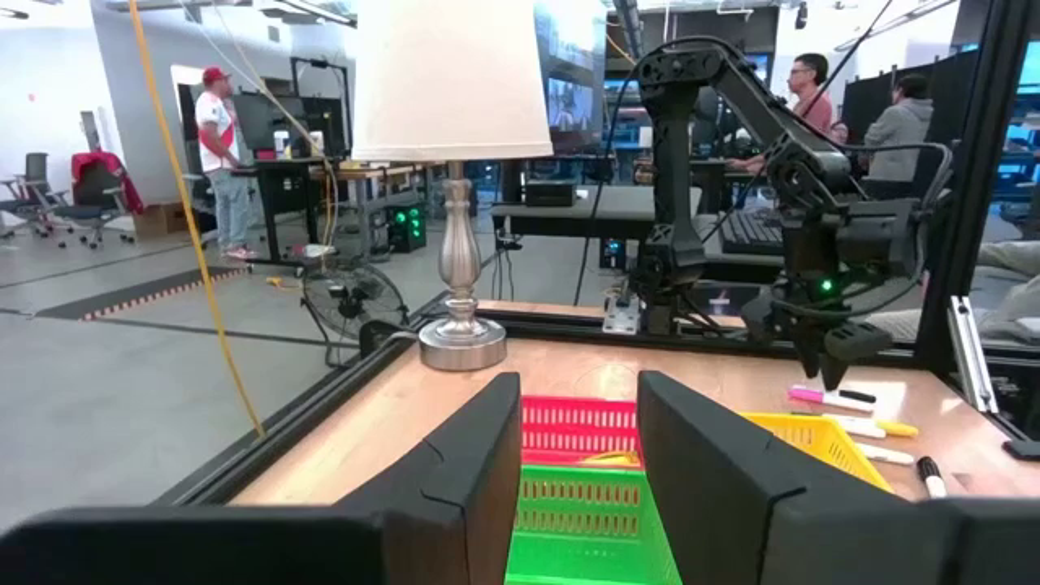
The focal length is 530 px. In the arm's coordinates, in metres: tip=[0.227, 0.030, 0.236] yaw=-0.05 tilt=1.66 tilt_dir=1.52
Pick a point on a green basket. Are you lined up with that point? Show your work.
Green basket: pixel (590, 538)
Going straight down, the gripper lands: below the image
Offset right in the image ≈ 0.042 m
Offset up in the image ≈ 0.247 m
Image right, in the arm's axes = (cos(yaw), sin(yaw)) = (cos(-0.05), sin(-0.05)) = (0.999, -0.050)
Image up, in the arm's axes = (-sin(yaw), cos(yaw)) = (0.050, 0.999)
Move = offset right × image right + offset up × image up = 0.042 × (0.999, -0.050) + 0.247 × (0.050, 0.999) = (0.054, 0.245) m
Goal = tip + move = (0.227, 0.030) + (0.054, 0.245) = (0.281, 0.275) m
Length of the move = √(0.054² + 0.245²) = 0.251 m
Lined up (within 0.02 m)? 0.251 ≥ 0.02, so no
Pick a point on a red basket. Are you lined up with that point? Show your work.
Red basket: pixel (576, 428)
Going straight down, the gripper lands: below the image
Offset right in the image ≈ 0.042 m
Offset up in the image ≈ 0.382 m
Image right, in the arm's axes = (cos(yaw), sin(yaw)) = (cos(-0.05), sin(-0.05)) = (0.999, -0.050)
Image up, in the arm's axes = (-sin(yaw), cos(yaw)) = (0.050, 0.999)
Move = offset right × image right + offset up × image up = 0.042 × (0.999, -0.050) + 0.382 × (0.050, 0.999) = (0.061, 0.380) m
Goal = tip + move = (0.227, 0.030) + (0.061, 0.380) = (0.288, 0.410) m
Length of the move = √(0.061² + 0.380²) = 0.385 m
Lined up (within 0.02 m)? 0.385 ≥ 0.02, so no
